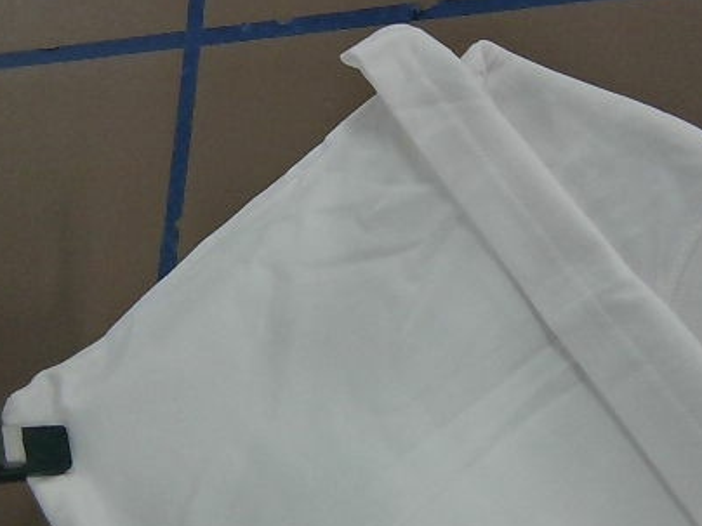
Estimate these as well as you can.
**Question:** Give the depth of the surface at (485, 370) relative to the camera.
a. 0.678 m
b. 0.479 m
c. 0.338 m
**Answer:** c

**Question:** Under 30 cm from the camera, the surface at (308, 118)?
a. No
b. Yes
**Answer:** a

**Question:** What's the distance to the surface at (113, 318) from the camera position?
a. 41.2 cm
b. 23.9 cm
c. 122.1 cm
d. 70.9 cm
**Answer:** a

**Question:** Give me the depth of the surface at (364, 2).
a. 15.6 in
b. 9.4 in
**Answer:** a

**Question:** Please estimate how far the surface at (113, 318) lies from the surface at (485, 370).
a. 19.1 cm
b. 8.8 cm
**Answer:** a

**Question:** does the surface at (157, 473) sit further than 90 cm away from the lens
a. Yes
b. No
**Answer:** b

